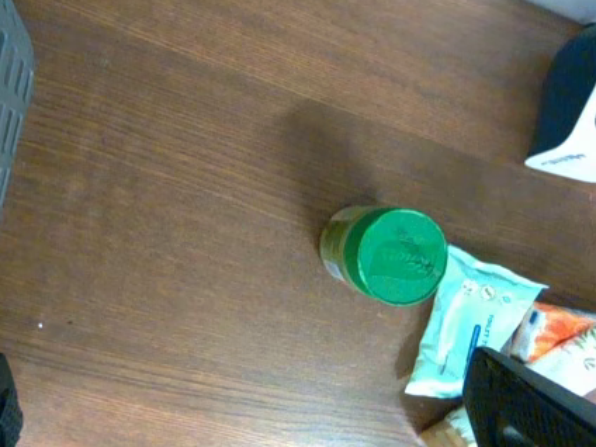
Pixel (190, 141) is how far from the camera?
35.8 centimeters
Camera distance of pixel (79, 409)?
34.4 centimeters
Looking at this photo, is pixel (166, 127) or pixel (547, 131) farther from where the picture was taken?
pixel (547, 131)
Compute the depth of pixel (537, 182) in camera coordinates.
44.5 centimeters
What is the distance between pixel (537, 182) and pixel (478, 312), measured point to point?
13.9 centimeters
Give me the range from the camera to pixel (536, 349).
42.6 centimeters
